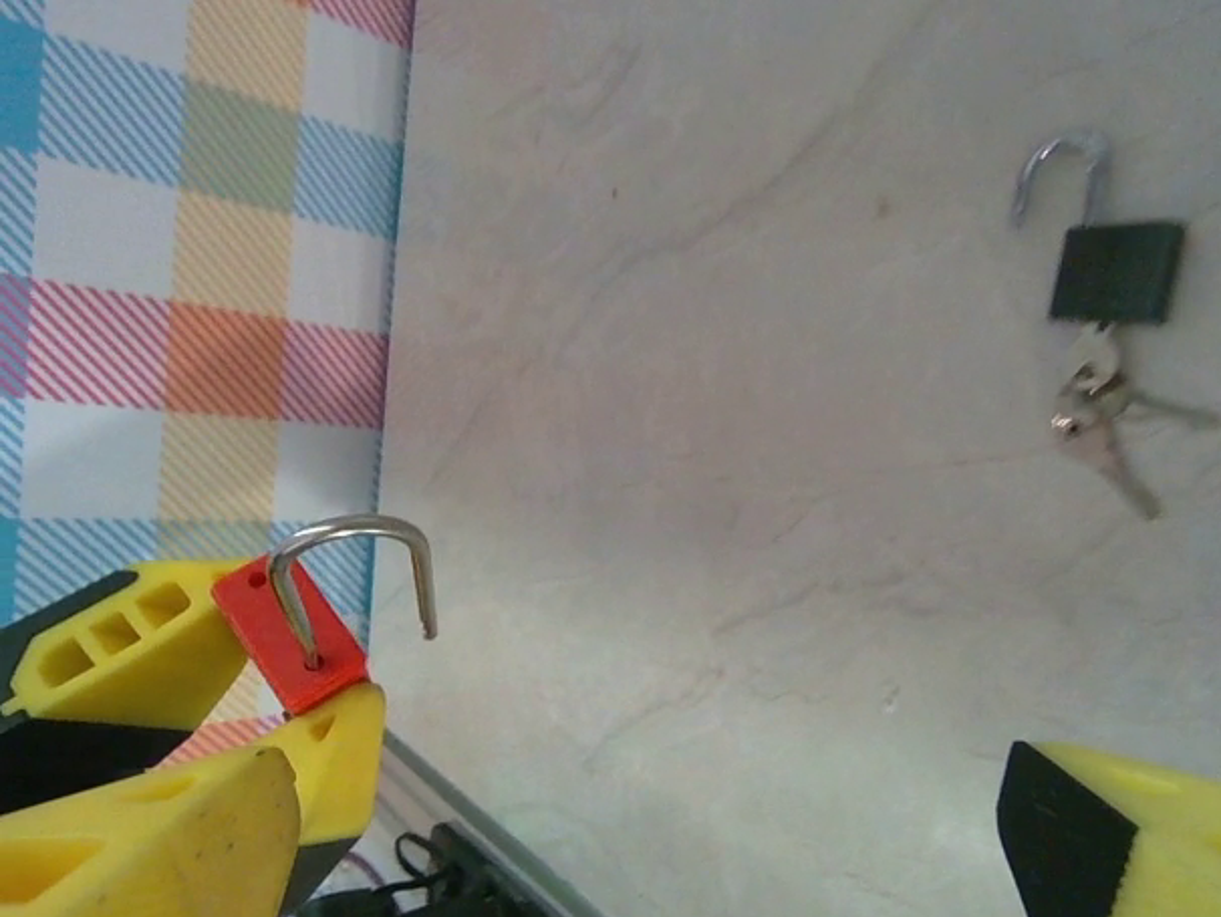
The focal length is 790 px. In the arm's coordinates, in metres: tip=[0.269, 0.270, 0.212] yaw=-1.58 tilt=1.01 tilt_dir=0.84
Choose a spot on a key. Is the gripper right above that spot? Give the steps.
Key: pixel (1084, 432)
Going straight down, the gripper lands at: (1196, 665)
Error right in the image ≈ -0.022 m
Error up in the image ≈ 0.069 m
Image right, in the arm's axes = (cos(yaw), sin(yaw)) = (cos(-1.58), sin(-1.58)) = (-0.009, -1.000)
Image up, in the arm's axes = (-sin(yaw), cos(yaw)) = (1.000, -0.009)
Move = error right × image right + error up × image up = -0.022 × (-0.009, -1.000) + 0.069 × (1.000, -0.009) = (0.069, 0.021) m
Goal = tip + move = (0.269, 0.270) + (0.069, 0.021) = (0.338, 0.291) m
Length of the move = √(0.069² + 0.021²) = 0.072 m
Lined up (within 0.02 m)? 0.072 ≥ 0.02, so no
